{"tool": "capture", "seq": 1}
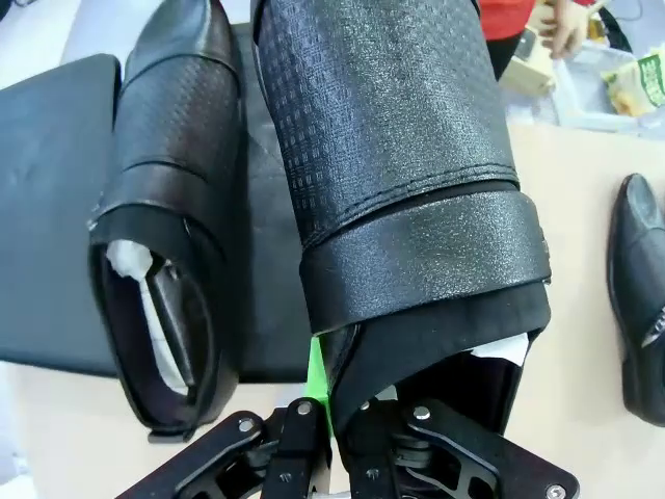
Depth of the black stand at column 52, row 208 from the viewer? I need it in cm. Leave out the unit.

23.6

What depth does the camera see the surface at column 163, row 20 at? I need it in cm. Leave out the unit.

18.9

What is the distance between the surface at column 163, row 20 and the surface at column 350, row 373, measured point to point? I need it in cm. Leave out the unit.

23.1

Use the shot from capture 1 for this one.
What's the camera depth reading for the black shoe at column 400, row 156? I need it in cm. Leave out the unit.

9.0

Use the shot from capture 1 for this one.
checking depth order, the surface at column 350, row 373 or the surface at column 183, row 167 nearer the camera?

surface at column 350, row 373

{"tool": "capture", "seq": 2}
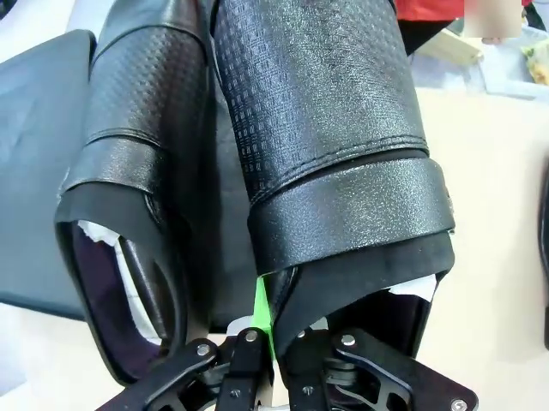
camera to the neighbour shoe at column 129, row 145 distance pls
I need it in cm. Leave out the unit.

12.3

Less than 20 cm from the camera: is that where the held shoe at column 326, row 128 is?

Yes.

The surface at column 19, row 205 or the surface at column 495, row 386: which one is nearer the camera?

surface at column 19, row 205

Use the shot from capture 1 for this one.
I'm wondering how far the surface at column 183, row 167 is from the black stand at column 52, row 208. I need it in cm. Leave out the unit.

16.8

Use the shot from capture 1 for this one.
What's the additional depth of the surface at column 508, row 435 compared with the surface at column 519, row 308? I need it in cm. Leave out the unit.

22.8

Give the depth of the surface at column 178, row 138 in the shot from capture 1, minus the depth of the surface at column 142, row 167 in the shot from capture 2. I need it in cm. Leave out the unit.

4.1

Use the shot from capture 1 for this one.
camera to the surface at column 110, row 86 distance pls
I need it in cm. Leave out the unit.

22.0

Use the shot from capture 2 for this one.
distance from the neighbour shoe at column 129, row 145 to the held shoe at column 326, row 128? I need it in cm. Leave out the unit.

8.5

